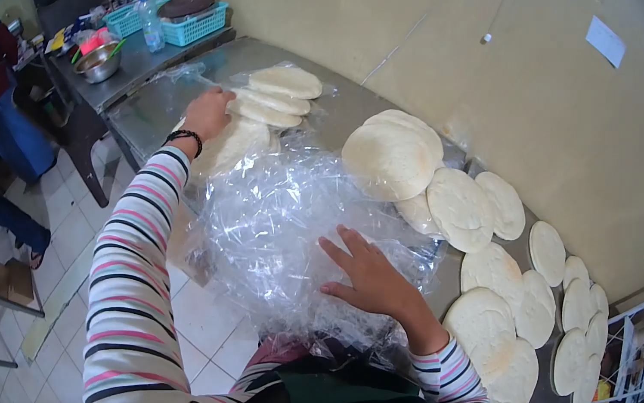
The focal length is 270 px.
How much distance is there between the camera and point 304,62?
2.634 ft

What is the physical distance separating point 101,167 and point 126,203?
4.626 ft

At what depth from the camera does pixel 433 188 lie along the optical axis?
535 mm

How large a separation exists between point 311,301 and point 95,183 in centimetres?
117.4

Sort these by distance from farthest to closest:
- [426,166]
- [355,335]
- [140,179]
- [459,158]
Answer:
[459,158]
[426,166]
[355,335]
[140,179]

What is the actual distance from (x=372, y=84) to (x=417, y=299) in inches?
24.89

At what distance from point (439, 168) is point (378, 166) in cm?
16.2

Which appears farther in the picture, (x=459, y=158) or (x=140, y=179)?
(x=459, y=158)

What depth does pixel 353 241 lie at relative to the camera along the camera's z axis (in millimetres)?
371

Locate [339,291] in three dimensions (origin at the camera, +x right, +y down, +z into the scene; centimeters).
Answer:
(2.4, 11.7, 33.2)

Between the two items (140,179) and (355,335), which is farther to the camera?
(355,335)

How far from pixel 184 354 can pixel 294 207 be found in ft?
2.985

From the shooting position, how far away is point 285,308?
36.6 cm

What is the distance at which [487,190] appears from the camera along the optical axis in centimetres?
60.1

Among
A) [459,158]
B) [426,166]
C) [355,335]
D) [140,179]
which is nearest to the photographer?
[140,179]

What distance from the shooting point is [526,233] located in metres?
0.586

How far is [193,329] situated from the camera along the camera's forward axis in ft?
2.945

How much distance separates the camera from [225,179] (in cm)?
41.7

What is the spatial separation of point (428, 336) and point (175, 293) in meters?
1.048

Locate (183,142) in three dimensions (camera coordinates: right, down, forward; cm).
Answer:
(-19.2, -8.4, 32.6)

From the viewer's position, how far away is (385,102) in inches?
28.83

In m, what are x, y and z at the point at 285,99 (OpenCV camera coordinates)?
(-0.080, -0.229, 0.561)
